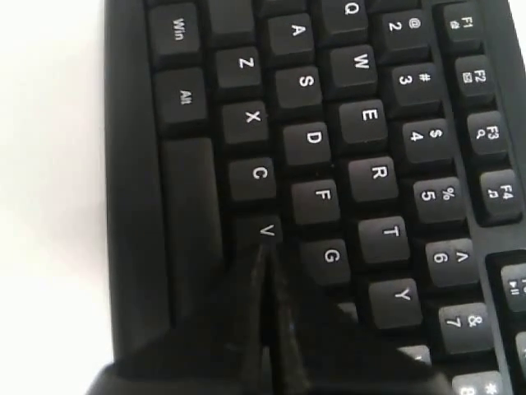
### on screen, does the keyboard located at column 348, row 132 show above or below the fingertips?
Above

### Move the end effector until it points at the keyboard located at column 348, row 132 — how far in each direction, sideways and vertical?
Right 2.6 centimetres and up 4.3 centimetres

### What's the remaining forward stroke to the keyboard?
Approximately 2.7 centimetres

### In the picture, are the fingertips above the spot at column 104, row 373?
Yes

